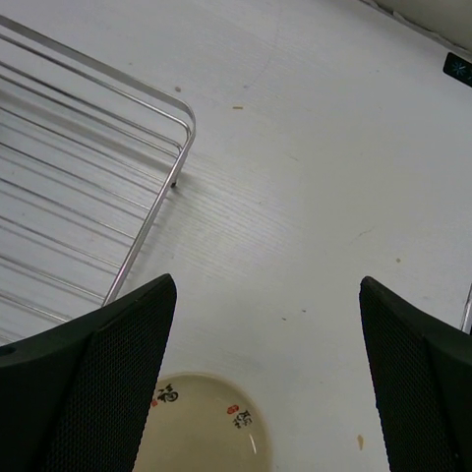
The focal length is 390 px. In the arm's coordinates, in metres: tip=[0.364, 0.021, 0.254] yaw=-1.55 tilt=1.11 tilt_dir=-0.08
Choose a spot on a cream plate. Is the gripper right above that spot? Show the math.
Cream plate: at (206, 427)
Spot straight below the gripper: (229, 307)
Gap right in the image ~ -0.018 m
Gap up in the image ~ -0.111 m
Image right, in the arm's axes = (cos(yaw), sin(yaw)) = (cos(-1.55), sin(-1.55)) = (0.021, -1.000)
Image up, in the arm's axes = (-sin(yaw), cos(yaw)) = (1.000, 0.021)
Move = gap right * image right + gap up * image up = -0.018 * (0.021, -1.000) + (-0.111) * (1.000, 0.021) = (-0.111, 0.016) m
New position = tip + move = (0.364, 0.021) + (-0.111, 0.016) = (0.253, 0.037) m
Distance to move = sqrt((-0.111)**2 + 0.016**2) = 0.112 m
Lined up (within 0.02 m)? 0.112 >= 0.02, so no
